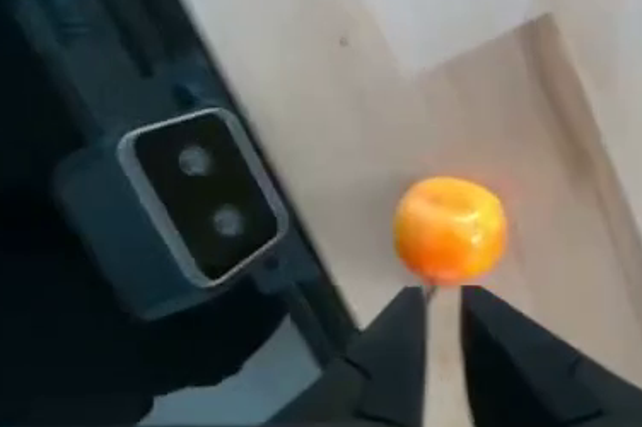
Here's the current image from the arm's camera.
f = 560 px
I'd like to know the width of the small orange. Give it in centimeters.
2.9 cm
